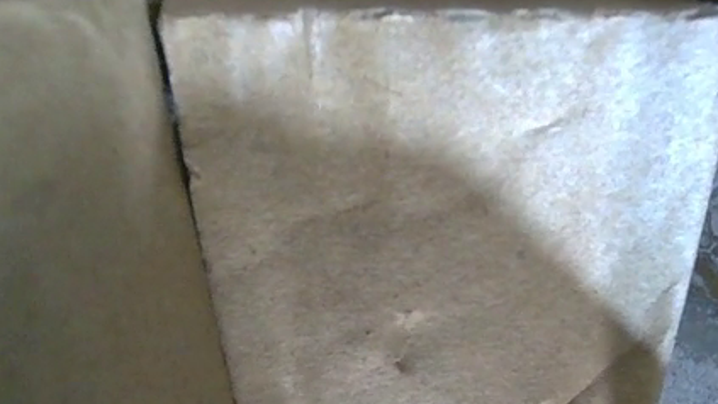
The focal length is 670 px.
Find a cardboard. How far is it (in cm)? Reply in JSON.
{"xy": [452, 123], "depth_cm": 5.9}
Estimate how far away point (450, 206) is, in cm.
6.3
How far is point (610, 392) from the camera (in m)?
0.075
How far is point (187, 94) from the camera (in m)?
0.055
